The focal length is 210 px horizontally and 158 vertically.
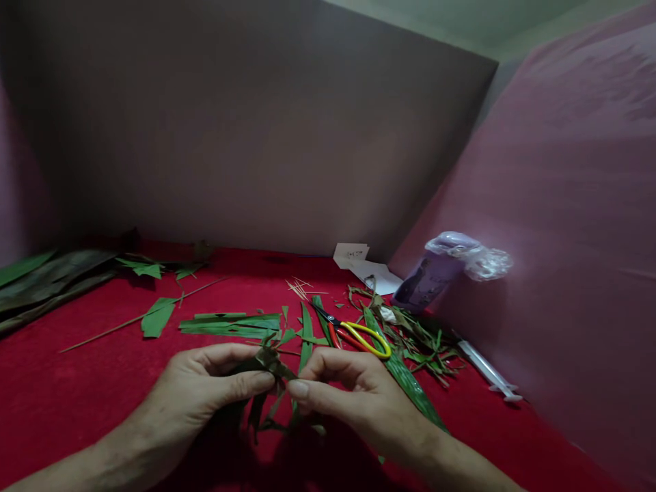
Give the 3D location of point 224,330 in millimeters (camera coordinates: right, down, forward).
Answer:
(-154, 167, 299)

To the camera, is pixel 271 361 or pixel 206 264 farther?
pixel 206 264

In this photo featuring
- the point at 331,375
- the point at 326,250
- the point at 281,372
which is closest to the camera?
the point at 281,372

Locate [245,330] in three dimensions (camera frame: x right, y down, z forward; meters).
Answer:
(-0.125, 0.171, 0.309)

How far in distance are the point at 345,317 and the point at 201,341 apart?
0.801ft

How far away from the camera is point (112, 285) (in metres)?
0.323

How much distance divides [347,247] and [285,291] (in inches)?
11.62

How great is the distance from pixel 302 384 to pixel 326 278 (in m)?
0.356

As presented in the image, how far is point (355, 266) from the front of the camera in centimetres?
61.3

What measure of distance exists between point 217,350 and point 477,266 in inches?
16.86

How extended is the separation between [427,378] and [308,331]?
18.5 centimetres

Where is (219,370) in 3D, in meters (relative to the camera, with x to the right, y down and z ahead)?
(-0.097, 0.149, 0.178)

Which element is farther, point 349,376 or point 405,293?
point 405,293

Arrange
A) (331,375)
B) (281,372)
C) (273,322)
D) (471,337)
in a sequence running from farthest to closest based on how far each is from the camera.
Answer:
(471,337), (273,322), (331,375), (281,372)

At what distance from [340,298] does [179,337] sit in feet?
0.989

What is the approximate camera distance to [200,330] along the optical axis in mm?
287

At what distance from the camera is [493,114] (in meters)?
0.462

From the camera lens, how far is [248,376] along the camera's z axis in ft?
0.549

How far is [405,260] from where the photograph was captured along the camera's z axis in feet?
2.025

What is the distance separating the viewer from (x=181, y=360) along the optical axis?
0.159 metres

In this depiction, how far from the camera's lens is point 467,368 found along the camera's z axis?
371 millimetres

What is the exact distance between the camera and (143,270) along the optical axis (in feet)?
1.119

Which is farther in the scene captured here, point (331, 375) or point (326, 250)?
point (326, 250)
